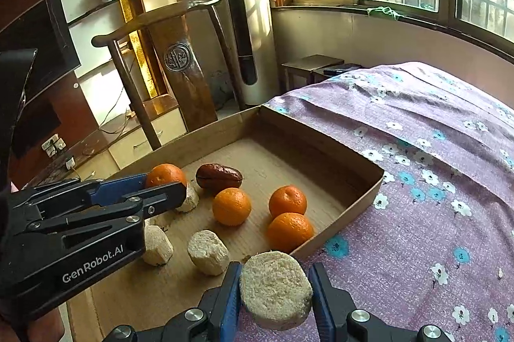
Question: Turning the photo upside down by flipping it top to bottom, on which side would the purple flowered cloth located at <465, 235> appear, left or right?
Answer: right

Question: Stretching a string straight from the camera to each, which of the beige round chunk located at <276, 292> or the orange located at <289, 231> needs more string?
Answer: the orange

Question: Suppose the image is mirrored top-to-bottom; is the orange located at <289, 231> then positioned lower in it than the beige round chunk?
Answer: yes

